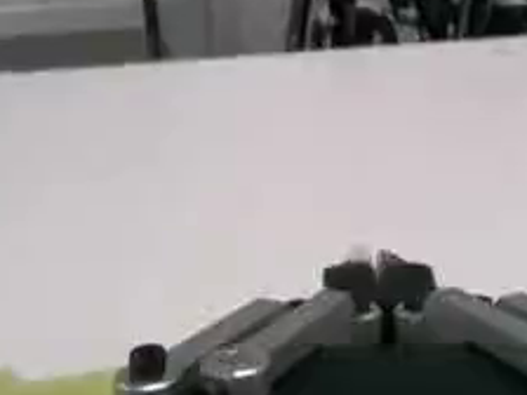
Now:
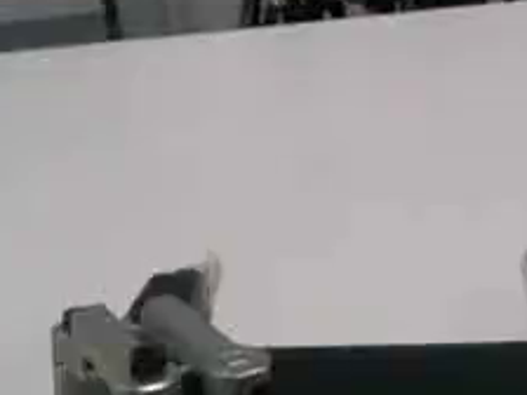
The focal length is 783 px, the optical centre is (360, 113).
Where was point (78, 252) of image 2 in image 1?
[89, 311]
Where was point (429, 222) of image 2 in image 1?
[492, 294]
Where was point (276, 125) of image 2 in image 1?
[319, 166]
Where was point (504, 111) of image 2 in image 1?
out of view
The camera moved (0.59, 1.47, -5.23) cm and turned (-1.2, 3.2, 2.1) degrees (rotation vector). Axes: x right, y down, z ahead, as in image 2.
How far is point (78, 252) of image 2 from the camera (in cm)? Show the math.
In image 1: (89, 311)
Lens distortion: small
Without the rotation = (89, 311) rotated by (1.2, -3.2, -2.1) degrees = (48, 308)
Parallax in y = 308 - 252 = 56 px
Pixels from centre = 308 - 113 = 195 px
Depth = (focal length × move down - pixels from centre × move ahead) / parallax = (783 × 1.47 - 195 × (-5.23)) / 56 = (1151.01 - (-1019.85)) / 56 = 2170.86 / 56 = 38.8 cm
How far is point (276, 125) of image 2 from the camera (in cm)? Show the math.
In image 1: (319, 166)
Lens distortion: small
Without the rotation = (319, 166) rotated by (1.2, -3.2, -2.1) degrees = (277, 152)
Parallax in y = 152 - 125 = 27 px
Pixels from centre = 152 - 113 = 39 px
Depth = (focal length × move down - pixels from centre × move ahead) / parallax = (783 × 1.47 - 39 × (-5.23)) / 27 = (1151.01 - (-203.97)) / 27 = 1354.98 / 27 = 50.2 cm
